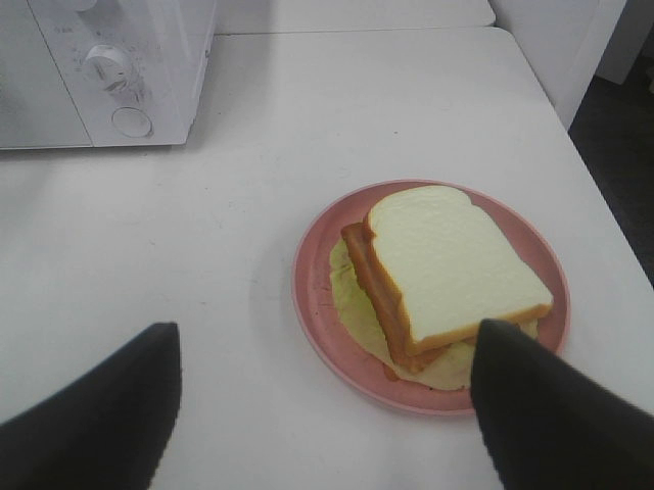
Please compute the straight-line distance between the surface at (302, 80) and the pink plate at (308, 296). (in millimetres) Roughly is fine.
319

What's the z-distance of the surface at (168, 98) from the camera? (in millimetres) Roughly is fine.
475

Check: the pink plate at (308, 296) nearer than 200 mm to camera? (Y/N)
N

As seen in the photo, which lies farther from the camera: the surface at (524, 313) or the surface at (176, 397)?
surface at (524, 313)

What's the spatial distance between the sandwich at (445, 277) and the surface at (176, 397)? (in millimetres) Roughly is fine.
273

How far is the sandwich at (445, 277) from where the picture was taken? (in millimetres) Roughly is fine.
361

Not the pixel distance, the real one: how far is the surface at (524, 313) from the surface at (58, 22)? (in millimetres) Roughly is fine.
421

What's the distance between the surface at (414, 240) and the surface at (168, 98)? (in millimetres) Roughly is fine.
265

